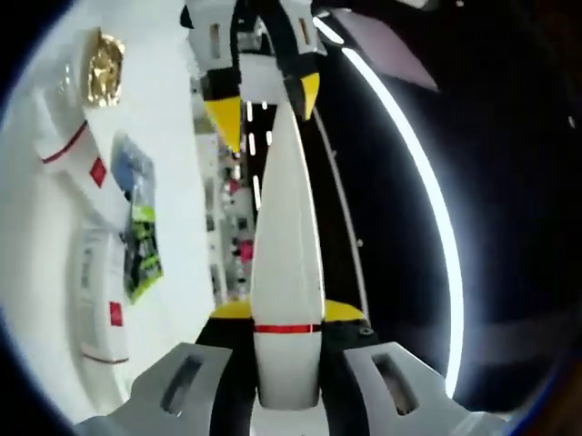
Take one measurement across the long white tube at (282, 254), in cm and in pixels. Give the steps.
Actual span ~ 2.7 cm
Edge pixels: (254, 254), (320, 254)
Span in pixels = 320 - 254 = 66 px
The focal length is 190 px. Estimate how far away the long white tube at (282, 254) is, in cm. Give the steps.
Distance = focal length * actual span / span in pixels = 190 * 2.7 / 66 = 7.8 cm
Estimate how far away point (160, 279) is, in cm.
22.2
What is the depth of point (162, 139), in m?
0.255
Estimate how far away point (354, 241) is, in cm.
273.1
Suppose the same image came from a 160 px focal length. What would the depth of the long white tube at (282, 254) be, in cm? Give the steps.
Distance = focal length * actual span / span in pixels = 160 * 2.7 / 66 = 6.5 cm
